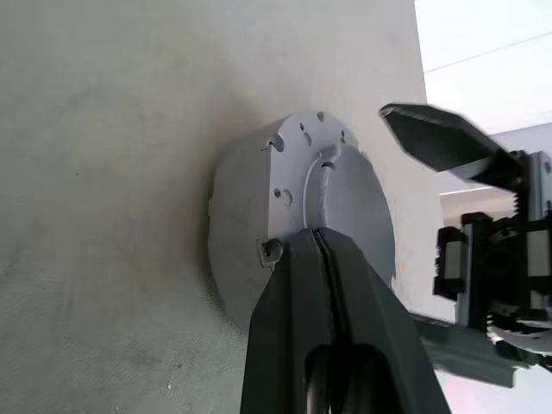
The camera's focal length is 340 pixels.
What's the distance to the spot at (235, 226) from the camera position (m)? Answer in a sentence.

The spot at (235, 226) appears at a camera distance of 0.107 metres.

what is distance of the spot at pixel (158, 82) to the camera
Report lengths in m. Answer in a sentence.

In this image, the depth of the spot at pixel (158, 82) is roughly 0.119 metres.

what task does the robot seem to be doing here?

It seems to be reaching for or handling a grey metal part on a flat surface.

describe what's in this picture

A rounded grey metal part with holes and a curved recess in its face sits on a plain greyish surface, with dark gripper fingers in front of it and more black and grey gripper-like hardware at the right.

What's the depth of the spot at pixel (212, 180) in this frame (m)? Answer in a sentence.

Measured from the camera, the spot at pixel (212, 180) is 0.134 metres away.

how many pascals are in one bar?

One bar is 100,000 pascals.

